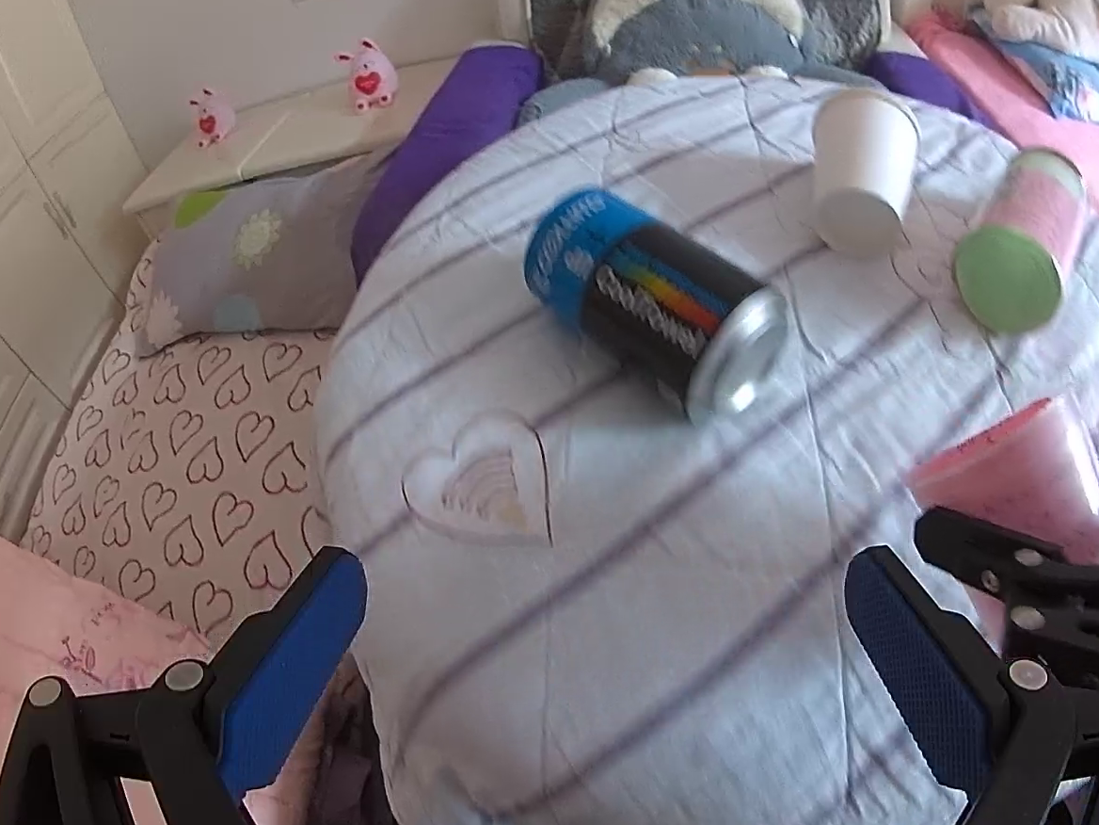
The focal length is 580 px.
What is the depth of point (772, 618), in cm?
19.5
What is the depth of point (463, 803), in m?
0.209
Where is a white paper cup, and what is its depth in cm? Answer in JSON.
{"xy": [868, 136], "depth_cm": 29.2}
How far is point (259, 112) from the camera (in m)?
1.236
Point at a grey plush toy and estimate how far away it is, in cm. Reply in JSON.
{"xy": [648, 30], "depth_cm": 82.8}
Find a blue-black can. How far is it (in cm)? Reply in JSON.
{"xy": [622, 276], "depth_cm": 23.3}
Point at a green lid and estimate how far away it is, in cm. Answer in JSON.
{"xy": [1009, 281], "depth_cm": 24.1}
